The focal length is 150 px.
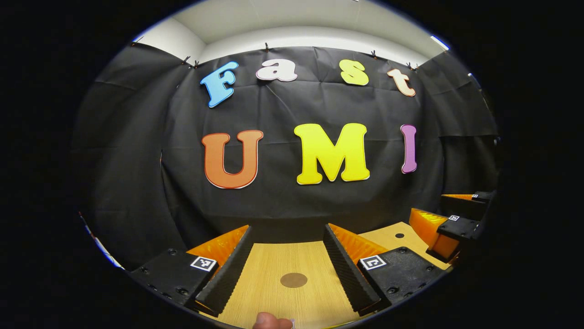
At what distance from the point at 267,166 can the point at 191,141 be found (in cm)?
46.3

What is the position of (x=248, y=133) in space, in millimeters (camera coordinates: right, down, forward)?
(-207, -189, 675)

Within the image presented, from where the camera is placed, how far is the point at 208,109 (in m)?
0.669

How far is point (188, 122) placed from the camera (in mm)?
652

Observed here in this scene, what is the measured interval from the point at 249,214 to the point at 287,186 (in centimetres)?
24.9

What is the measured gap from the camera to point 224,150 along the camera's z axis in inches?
26.70

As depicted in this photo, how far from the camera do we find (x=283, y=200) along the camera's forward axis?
67.4 centimetres

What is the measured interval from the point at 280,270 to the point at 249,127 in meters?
0.738

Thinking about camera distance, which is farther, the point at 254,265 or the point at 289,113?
the point at 289,113

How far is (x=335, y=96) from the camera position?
649 mm

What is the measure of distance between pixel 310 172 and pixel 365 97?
55.5cm

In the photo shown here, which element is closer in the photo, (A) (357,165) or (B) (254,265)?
(B) (254,265)

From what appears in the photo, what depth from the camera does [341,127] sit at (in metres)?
0.643

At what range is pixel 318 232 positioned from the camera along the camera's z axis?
2.198ft

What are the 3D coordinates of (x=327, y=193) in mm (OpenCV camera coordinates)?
(167, 131, 643)

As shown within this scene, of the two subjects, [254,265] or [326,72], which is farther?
[326,72]

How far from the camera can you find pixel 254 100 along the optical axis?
67.4cm

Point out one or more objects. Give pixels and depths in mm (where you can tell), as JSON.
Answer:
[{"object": "pale wooden counter", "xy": [283, 297]}, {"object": "black cloth wall", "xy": [283, 201], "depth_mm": 674}, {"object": "coaster", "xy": [293, 279]}]
